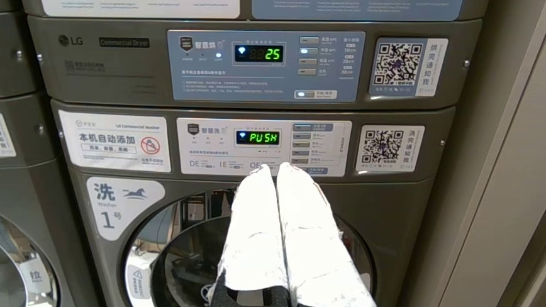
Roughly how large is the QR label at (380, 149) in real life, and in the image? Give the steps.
Physical size ≈ 10.4 cm
Endpoints: (359, 149), (420, 150)
Size in the image = √((420 − 359)² + (150 − 149)²) = 61 px
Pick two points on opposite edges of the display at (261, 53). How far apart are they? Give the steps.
Physical size ≈ 7.0 cm
Endpoints: (234, 53), (283, 54)
Size in the image = √((283 − 234)² + (54 − 53)²) = 49 px
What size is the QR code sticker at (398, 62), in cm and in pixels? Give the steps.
Physical size ≈ 6.3 cm
Endpoints: (397, 85), (399, 42)
Size in the image = √((399 − 397)² + (85 − 42)²) = 43 px
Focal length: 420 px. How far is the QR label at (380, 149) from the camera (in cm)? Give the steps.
Distance from the camera = focal length × physical size ÷ size in the image = 420 × 10.4 ÷ 61 = 71.6 cm
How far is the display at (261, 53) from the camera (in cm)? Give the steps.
Distance from the camera = focal length × physical size ÷ size in the image = 420 × 7.0 ÷ 49 = 60.0 cm
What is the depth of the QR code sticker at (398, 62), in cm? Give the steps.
Distance from the camera = focal length × physical size ÷ size in the image = 420 × 6.3 ÷ 43 = 61.5 cm
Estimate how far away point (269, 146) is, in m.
0.685
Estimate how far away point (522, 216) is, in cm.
72.3
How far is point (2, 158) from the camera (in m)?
0.759
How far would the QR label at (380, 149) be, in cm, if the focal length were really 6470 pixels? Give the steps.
Distance from the camera = focal length × physical size ÷ size in the image = 6470 × 10.4 ÷ 61 = 1103.1 cm
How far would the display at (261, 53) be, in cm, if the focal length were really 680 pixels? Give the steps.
Distance from the camera = focal length × physical size ÷ size in the image = 680 × 7.0 ÷ 49 = 97.1 cm
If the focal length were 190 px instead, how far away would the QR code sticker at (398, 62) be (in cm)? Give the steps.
Distance from the camera = focal length × physical size ÷ size in the image = 190 × 6.3 ÷ 43 = 27.8 cm
